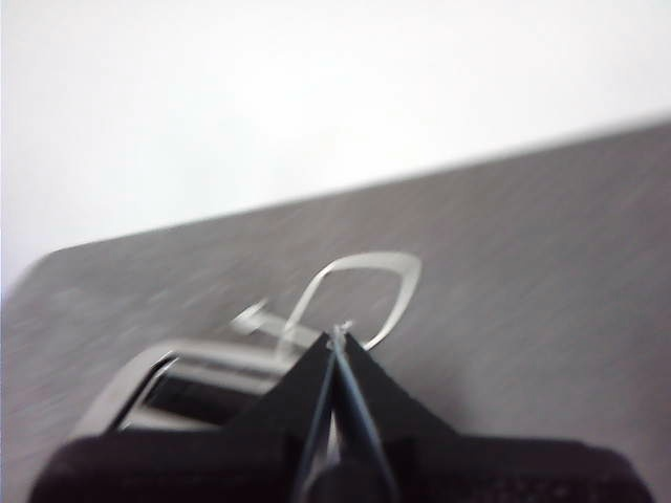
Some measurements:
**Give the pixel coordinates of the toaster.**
column 157, row 386

